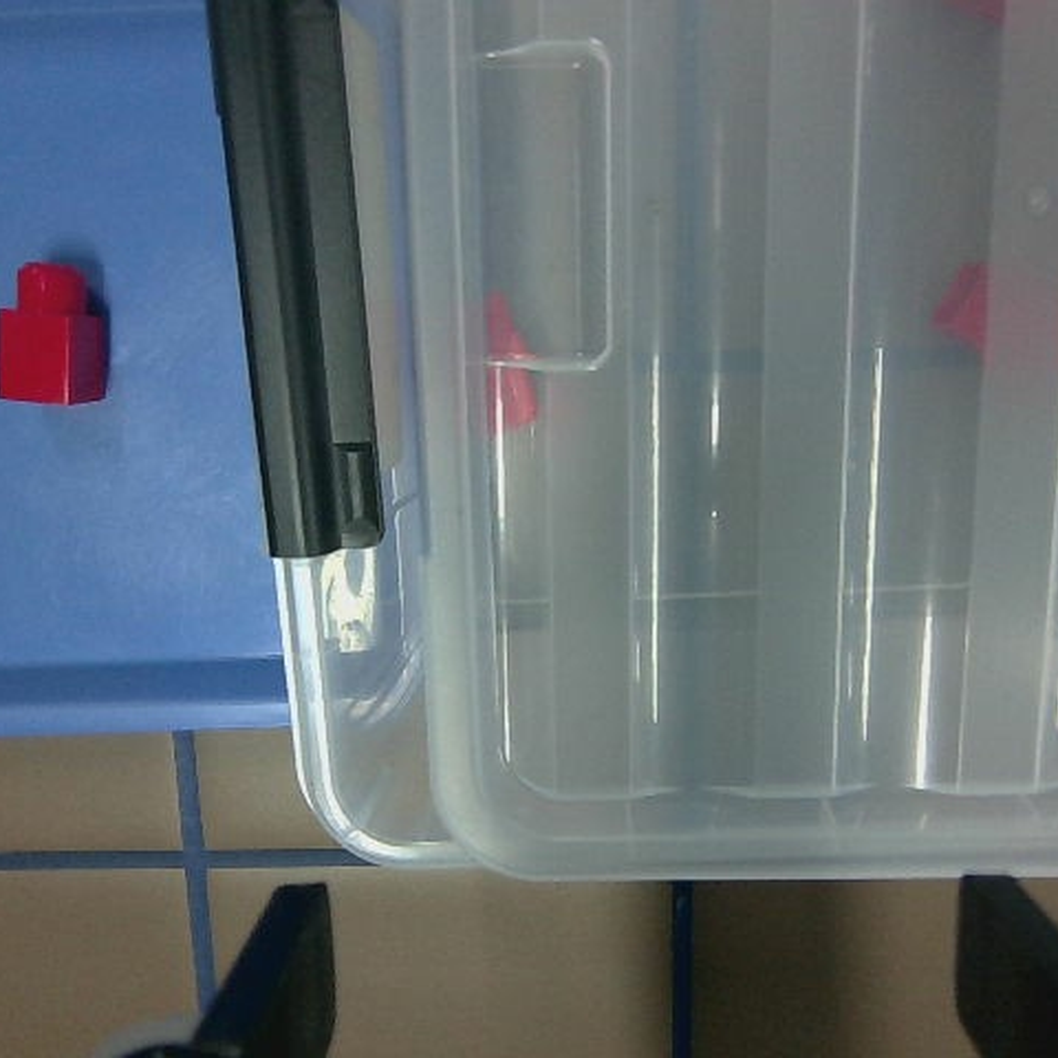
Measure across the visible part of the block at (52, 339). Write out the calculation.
Real size: about 6.0 cm
Opposite edges: (52, 261), (52, 404)
Apparent size = 404 - 261 = 143 px
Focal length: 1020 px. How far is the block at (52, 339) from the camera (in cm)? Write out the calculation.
Distance = focal length * real size / apparent size = 1020 * 6.0 / 143 = 42.8 cm
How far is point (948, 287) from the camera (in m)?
0.44
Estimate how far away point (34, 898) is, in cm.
50.1
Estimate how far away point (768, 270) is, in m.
0.44
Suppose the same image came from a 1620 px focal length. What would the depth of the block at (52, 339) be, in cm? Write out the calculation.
Distance = focal length * real size / apparent size = 1620 * 6.0 / 143 = 68.0 cm
